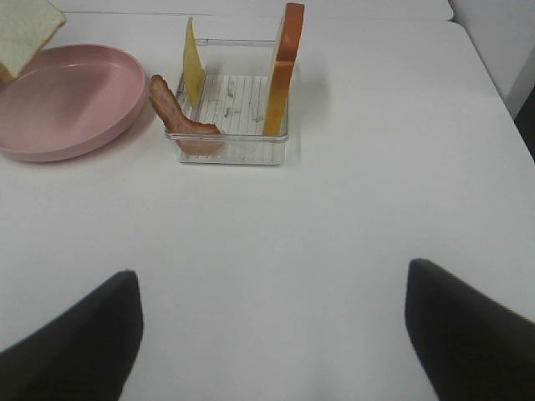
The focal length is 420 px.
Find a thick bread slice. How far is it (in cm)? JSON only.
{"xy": [288, 37], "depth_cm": 42.4}
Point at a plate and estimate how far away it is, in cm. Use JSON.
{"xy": [78, 95], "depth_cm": 54.8}
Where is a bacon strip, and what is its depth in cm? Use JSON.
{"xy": [164, 102], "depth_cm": 43.5}
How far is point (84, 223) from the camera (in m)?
0.425
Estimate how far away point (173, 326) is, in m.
0.356
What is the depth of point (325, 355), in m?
0.340
